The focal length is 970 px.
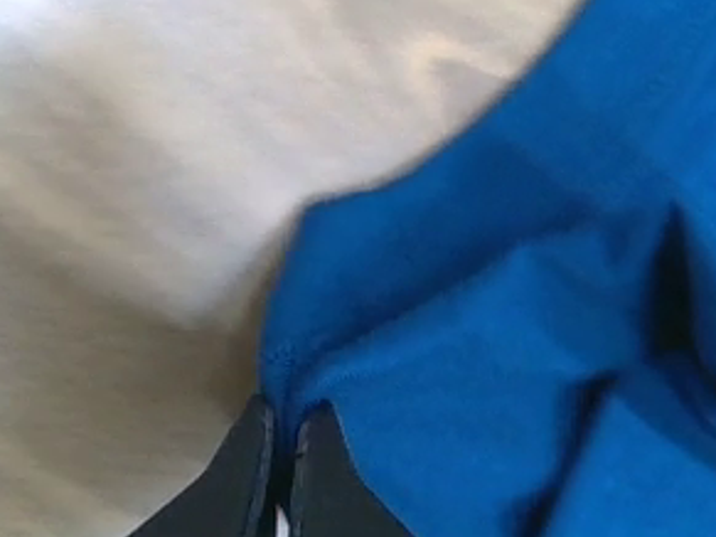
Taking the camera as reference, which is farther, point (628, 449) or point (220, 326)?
point (628, 449)

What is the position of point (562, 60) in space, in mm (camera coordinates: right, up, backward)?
(35, 36, -170)

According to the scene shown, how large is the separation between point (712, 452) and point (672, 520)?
0.016m

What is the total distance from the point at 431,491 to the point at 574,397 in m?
0.032

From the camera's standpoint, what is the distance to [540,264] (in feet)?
0.566

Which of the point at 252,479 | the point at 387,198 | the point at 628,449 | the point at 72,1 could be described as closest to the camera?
the point at 252,479

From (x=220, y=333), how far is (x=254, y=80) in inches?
1.61

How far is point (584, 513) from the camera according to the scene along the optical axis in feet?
0.598

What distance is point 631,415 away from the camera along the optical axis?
18.3 centimetres

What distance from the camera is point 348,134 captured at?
0.159m

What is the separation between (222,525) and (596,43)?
0.379 feet

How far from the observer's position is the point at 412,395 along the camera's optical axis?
0.168m

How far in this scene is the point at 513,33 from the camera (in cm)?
16.6

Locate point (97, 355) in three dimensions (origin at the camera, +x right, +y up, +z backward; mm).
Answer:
(-41, -14, -150)

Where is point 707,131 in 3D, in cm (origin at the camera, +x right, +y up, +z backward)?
(6.6, 2.6, -18.3)

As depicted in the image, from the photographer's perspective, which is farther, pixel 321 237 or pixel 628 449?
pixel 628 449

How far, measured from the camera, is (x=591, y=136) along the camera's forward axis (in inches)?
6.86

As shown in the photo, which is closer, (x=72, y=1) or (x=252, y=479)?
(x=252, y=479)

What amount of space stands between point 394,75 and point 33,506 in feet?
0.298

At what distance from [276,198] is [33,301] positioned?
41 millimetres

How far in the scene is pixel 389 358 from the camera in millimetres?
162

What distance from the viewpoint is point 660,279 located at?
0.183 meters

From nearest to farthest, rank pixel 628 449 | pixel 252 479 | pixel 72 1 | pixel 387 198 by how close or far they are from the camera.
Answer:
pixel 252 479
pixel 72 1
pixel 387 198
pixel 628 449
